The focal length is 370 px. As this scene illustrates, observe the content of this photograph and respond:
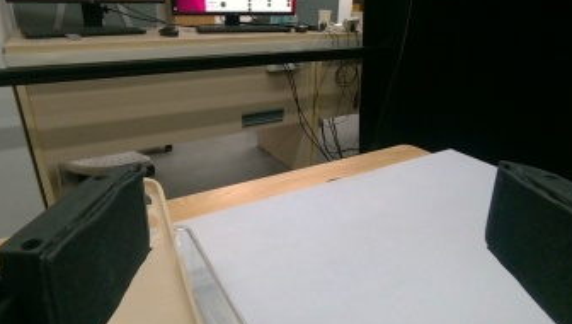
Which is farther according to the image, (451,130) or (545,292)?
(451,130)

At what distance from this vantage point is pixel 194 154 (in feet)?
7.398

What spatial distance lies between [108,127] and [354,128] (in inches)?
49.03

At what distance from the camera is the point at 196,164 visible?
2121 millimetres

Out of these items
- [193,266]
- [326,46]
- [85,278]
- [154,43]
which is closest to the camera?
[85,278]

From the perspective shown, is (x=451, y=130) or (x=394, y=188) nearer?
(x=394, y=188)

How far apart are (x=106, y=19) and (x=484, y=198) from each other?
1.812m

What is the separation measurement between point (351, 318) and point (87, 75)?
974 millimetres

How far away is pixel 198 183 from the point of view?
75.66 inches

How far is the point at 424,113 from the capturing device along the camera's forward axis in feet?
5.499

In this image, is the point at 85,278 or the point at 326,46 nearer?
the point at 85,278

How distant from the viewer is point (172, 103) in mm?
1467

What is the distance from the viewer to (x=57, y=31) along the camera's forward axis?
4.605ft

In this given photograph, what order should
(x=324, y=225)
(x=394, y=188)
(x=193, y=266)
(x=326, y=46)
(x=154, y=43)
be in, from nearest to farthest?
(x=193, y=266) < (x=324, y=225) < (x=394, y=188) < (x=154, y=43) < (x=326, y=46)

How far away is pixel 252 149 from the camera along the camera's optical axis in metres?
2.349

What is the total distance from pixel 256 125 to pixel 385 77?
60.9 centimetres

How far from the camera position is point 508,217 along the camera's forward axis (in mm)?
87

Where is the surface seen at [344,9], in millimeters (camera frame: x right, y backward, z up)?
(873, -5481, 2276)

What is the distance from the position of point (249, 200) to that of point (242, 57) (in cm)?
75.3

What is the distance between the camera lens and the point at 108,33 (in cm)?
145.1

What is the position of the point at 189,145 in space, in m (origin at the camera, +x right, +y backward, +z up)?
(-0.627, -2.386, 0.106)

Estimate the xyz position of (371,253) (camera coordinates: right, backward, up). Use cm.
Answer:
(9.7, -42.1, -10.3)

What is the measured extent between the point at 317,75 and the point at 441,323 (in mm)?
1545
